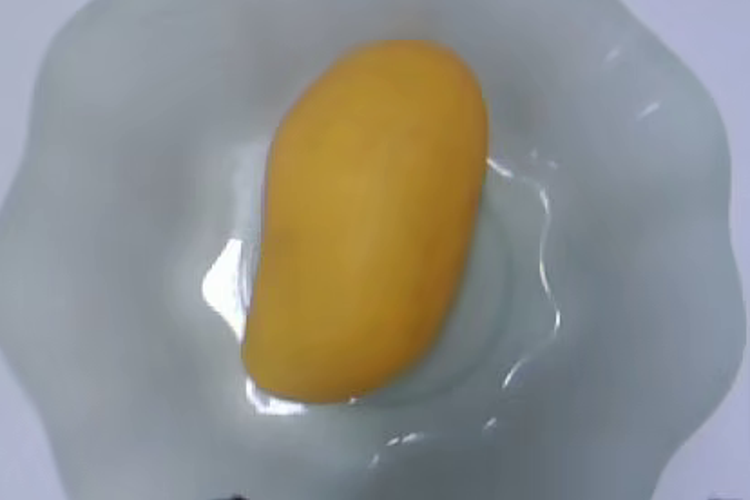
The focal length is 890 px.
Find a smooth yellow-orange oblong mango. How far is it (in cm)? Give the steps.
Location: (377, 154)
Edge pixels: (345, 400), (393, 42)
Size in the image = √((393 - 345)² + (400 - 42)²) = 361 px
Physical size ≈ 10.8 cm
Depth = focal length × physical size / size in the image = 890 × 10.8 / 361 = 26.6 cm
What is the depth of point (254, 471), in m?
0.30
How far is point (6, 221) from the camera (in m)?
0.25
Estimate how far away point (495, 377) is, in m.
0.31
